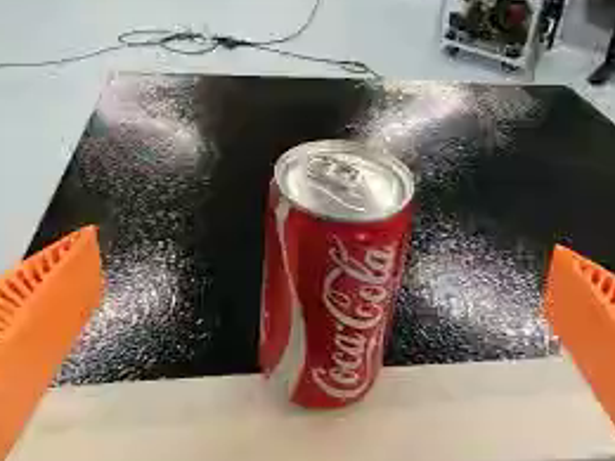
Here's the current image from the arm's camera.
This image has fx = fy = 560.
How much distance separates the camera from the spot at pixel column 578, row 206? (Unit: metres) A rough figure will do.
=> The spot at pixel column 578, row 206 sits about 0.41 metres away.
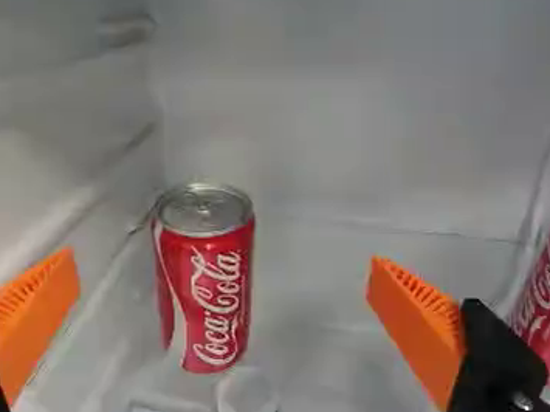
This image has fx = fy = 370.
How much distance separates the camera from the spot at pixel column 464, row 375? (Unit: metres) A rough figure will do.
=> The spot at pixel column 464, row 375 sits about 0.12 metres away.
